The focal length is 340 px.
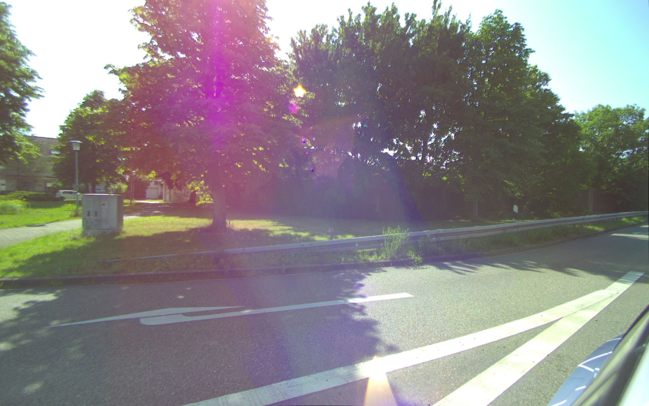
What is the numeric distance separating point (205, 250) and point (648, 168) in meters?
42.2

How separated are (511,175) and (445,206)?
7.02 meters

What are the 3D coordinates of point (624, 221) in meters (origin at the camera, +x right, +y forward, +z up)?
(19.88, 21.96, -1.40)

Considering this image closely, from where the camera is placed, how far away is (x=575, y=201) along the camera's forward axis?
26.3m

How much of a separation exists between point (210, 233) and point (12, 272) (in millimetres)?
5289

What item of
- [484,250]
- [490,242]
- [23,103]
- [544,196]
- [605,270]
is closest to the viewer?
[605,270]

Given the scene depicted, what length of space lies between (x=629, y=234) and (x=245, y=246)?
58.2ft

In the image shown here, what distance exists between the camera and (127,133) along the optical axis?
10.3 m

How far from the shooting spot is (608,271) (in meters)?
7.41

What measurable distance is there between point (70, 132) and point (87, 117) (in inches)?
1267

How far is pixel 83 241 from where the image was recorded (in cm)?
940

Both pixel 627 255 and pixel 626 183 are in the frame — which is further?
pixel 626 183

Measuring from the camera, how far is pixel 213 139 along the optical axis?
10.9 m

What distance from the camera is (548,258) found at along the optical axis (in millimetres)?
8997

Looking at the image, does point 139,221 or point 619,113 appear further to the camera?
point 619,113

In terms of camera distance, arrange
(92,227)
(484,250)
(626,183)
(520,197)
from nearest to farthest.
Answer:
(484,250)
(92,227)
(520,197)
(626,183)

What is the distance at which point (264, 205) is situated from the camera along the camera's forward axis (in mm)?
27098

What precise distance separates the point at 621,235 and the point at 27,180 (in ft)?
241

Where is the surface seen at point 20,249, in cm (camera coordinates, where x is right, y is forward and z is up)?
(-741, 830, -119)

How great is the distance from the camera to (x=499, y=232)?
1064 cm

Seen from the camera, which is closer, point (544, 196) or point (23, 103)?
point (23, 103)

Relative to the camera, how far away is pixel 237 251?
758cm

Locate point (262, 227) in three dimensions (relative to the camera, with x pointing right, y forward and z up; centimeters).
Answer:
(-231, 1339, -108)
